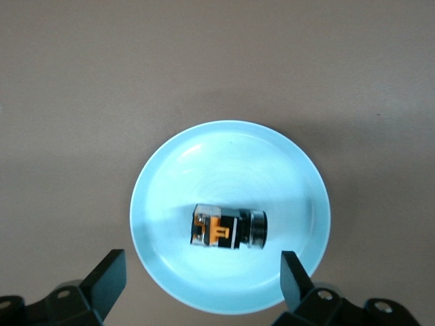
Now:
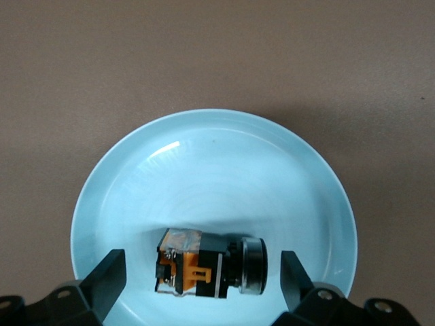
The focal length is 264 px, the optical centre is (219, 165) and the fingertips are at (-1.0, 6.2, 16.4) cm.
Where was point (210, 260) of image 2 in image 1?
[229, 222]
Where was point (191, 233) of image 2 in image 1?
[213, 207]
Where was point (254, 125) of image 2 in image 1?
[260, 131]
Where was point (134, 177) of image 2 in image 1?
[173, 167]
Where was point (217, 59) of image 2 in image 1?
[234, 85]
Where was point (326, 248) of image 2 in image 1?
[309, 220]
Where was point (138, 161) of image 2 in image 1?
[177, 155]
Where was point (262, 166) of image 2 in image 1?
[265, 161]
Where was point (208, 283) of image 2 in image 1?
[226, 238]
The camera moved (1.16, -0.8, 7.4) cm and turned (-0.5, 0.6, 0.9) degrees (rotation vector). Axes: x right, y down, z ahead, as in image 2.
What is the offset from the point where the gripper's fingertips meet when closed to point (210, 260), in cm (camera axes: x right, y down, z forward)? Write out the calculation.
In image 1: (229, 222)
Lens distortion: small
With the camera's turn undone = (229, 222) rotated by (0.5, -0.6, -0.9) degrees = (227, 219)
Parallax in y = 219 − 260 = -41 px
Pixels from centre = 219 − 165 = 54 px
Depth = (focal length × move down − pixels from centre × move ahead) / parallax = (264 × (-0.8) − 54 × 7.4) / (-41) = (-211.2 − 399.6) / (-41) = -610.8 / (-41) = 14.9 cm
Right of the camera = (x − centre x) × depth / focal length = (210 − 219) × 14.9 / 264 = -0.5 cm
Down from the camera = (y − centre y) × depth / focal length = (260 − 165) × 14.9 / 264 = 5.4 cm
From the fingertips = (right, down, depth) − fingertips = (-0.5, 5.4, 14.9) − (-1.0, 6.2, 16.4) = (0.5, -0.8, -1.5) cm
Between the fingers? maybe
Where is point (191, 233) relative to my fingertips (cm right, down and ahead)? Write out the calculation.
In image 1: (213, 207)
Lens distortion: small
With the camera's turn undone = (213, 207) rotated by (0.5, -0.6, -0.9) degrees = (211, 205)
Parallax in y = 205 − 233 = -28 px
Pixels from centre = 205 − 165 = 40 px
Depth = (focal length × move down − pixels from centre × move ahead) / parallax = (264 × (-0.8) − 40 × 7.4) / (-28) = (-211.2 − 296) / (-28) = -507.2 / (-28) = 18.1 cm
Right of the camera = (x − centre x) × depth / focal length = (191 − 219) × 18.1 / 264 = -1.9 cm
Down from the camera = (y − centre y) × depth / focal length = (233 − 165) × 18.1 / 264 = 4.7 cm
From the fingertips = (right, down, depth) − fingertips = (-1.9, 4.7, 18.1) − (-1.0, 6.2, 16.4) = (-0.9, -1.5, 1.7) cm
Between the fingers? no
